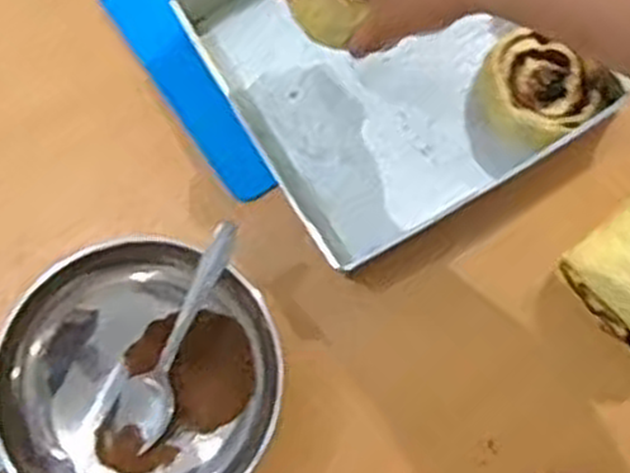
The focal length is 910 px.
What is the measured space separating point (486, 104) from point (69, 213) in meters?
0.293

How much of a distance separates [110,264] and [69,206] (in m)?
0.095

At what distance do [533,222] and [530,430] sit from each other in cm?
13.5

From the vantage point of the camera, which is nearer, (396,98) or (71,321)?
(71,321)

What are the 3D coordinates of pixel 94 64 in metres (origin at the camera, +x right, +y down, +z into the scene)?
(-0.150, -0.118, 0.643)

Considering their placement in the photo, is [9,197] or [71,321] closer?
[71,321]

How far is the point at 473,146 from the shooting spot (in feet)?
2.002

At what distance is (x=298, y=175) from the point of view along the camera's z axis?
623 mm

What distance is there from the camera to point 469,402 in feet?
1.906

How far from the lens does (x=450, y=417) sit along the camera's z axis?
58.2 centimetres

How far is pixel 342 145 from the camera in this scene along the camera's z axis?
62.2 centimetres

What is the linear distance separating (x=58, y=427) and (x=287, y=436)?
0.138 meters

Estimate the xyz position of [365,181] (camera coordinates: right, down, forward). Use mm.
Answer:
(34, -37, 616)

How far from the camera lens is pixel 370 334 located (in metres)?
0.596

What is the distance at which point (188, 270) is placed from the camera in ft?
1.846

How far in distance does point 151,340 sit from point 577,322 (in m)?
0.275

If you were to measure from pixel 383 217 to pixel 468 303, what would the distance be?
0.081 metres

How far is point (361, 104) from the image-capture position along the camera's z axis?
0.627 metres

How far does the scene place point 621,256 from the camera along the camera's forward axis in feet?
1.765

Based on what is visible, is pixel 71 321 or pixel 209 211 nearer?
pixel 71 321

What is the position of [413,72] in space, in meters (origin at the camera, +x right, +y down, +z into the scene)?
(0.068, -0.112, 0.623)
